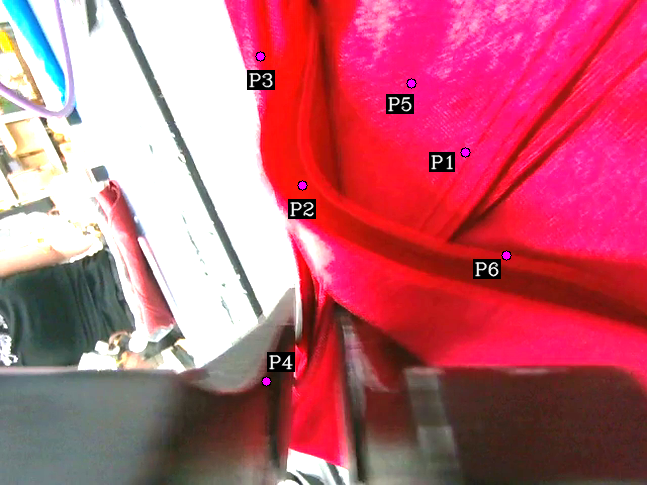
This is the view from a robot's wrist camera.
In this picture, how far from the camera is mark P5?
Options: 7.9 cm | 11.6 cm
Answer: 7.9 cm
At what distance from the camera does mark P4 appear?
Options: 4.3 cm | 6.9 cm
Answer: 6.9 cm
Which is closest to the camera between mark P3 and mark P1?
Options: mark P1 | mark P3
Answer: mark P1
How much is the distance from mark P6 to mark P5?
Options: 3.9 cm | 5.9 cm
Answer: 3.9 cm
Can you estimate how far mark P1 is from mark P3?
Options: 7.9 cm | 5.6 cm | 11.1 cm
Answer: 5.6 cm
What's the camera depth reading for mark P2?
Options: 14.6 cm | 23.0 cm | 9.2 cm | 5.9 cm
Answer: 9.2 cm
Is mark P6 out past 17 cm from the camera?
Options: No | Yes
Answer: No
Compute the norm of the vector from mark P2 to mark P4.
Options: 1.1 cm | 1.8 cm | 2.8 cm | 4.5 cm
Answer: 4.5 cm
